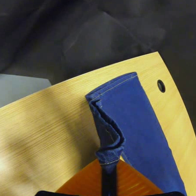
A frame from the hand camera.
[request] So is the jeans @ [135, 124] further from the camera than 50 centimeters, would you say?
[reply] No
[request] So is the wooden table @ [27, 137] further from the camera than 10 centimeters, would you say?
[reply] Yes
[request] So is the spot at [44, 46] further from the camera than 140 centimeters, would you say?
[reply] No
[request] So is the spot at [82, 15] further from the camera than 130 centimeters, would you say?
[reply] No
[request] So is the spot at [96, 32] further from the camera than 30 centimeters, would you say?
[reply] Yes
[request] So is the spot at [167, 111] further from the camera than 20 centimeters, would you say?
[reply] Yes
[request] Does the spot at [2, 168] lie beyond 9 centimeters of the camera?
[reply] Yes
